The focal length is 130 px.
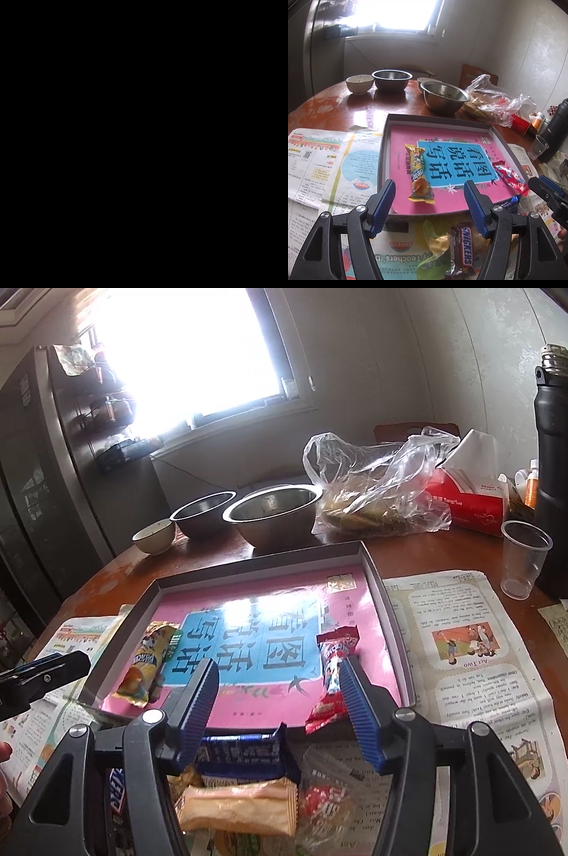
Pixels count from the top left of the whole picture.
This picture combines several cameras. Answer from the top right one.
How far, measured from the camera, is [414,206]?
177mm

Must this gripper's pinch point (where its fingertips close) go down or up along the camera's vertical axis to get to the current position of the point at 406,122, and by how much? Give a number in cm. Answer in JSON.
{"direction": "up", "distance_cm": 8.5}

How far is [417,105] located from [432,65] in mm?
991

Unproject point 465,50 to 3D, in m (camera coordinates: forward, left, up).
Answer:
(1.120, -0.382, 0.940)

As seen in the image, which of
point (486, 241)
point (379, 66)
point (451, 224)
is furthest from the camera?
point (379, 66)

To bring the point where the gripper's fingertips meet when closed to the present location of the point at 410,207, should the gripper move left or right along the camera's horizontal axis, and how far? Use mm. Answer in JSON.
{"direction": "left", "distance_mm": 28}

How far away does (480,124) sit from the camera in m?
0.36

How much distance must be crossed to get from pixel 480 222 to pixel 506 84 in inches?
52.52

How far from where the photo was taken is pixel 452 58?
117.6cm

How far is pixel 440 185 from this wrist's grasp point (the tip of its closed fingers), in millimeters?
96

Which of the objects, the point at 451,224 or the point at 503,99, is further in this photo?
the point at 503,99

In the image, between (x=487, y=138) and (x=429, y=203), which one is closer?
(x=429, y=203)

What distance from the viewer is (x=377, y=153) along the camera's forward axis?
250mm

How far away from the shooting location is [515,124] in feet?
1.56

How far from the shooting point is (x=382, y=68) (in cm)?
111.8

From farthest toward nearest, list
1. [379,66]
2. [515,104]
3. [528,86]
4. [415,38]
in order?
[379,66] → [415,38] → [528,86] → [515,104]

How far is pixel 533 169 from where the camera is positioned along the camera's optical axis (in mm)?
321

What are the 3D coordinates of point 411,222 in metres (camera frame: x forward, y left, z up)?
(0.165, 0.024, -0.119)

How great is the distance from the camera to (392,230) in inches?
5.85

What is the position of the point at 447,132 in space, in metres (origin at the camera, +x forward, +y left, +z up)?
(0.338, -0.050, 0.020)

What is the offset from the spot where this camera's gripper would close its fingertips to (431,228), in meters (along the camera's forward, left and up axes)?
(0.016, -0.001, -0.071)

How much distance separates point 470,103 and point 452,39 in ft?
3.42

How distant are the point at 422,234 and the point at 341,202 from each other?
0.432 feet

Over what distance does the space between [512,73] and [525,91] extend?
245 millimetres

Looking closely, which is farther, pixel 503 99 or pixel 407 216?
pixel 503 99

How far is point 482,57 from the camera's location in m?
1.19

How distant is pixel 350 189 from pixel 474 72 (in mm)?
1301
